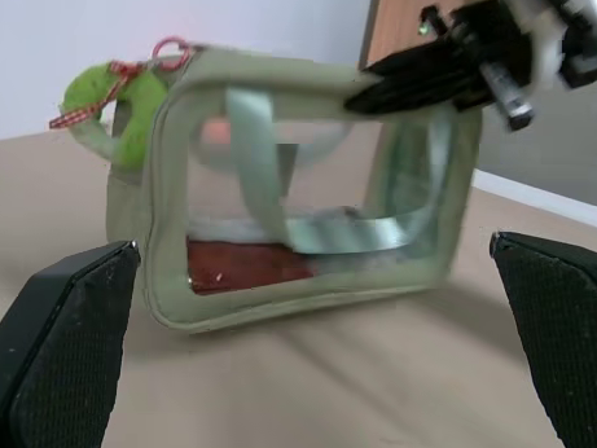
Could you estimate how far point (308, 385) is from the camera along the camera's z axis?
310 mm

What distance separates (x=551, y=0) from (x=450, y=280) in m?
0.241

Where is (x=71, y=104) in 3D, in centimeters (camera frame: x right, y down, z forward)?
(-13.9, -7.4, 30.7)

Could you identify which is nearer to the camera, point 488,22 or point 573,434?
point 573,434

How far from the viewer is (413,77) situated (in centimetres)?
31.3

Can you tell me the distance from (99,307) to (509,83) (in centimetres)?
29.3

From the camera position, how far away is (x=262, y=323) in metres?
0.354

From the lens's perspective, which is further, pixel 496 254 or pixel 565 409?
pixel 496 254

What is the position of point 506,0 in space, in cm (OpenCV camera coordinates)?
(11.7, -12.6, 29.2)

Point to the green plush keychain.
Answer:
(115, 113)

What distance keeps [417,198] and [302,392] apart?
6.98 inches

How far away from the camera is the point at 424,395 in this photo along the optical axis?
317mm

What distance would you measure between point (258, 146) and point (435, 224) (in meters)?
0.174

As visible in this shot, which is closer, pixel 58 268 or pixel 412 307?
pixel 58 268

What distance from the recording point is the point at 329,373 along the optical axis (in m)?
0.321

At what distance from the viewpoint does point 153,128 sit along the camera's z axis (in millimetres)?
274

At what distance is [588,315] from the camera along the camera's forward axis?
0.074 m

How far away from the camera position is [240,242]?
1.165ft
